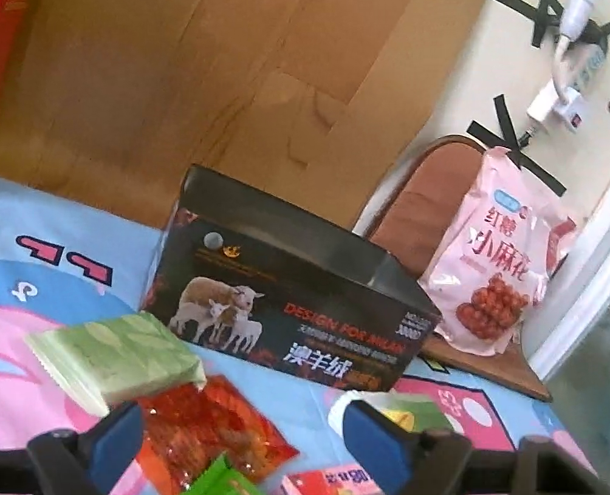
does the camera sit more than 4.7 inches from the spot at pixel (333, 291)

Yes.

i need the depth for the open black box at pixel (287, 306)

11.2 inches.

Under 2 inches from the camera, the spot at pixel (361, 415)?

No.

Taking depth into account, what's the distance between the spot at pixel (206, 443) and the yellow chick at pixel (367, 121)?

I don't see the yellow chick anywhere in the frame.

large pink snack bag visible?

Yes.

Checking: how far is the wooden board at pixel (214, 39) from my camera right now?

15.2 inches.

